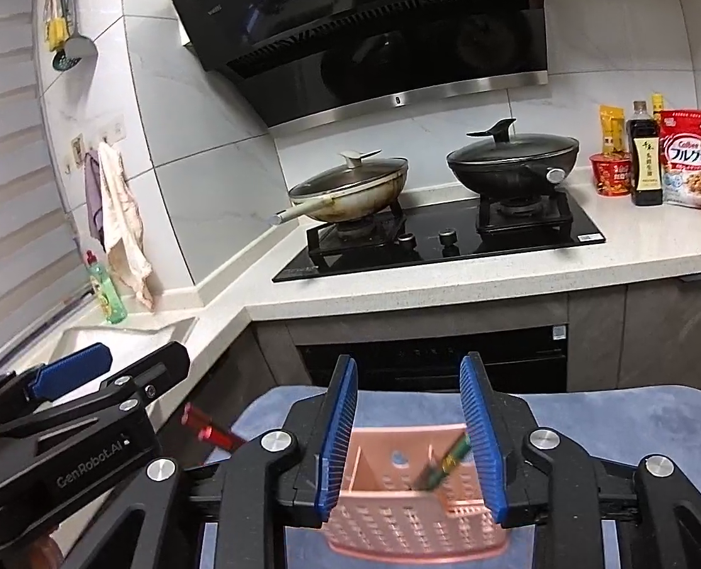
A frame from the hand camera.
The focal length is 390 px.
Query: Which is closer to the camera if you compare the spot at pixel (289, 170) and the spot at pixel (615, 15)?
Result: The spot at pixel (615, 15)
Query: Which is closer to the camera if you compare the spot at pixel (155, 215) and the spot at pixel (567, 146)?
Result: The spot at pixel (567, 146)
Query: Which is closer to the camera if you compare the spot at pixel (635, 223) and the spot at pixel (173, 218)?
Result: The spot at pixel (635, 223)
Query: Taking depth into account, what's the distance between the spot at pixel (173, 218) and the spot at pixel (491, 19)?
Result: 92.8 cm
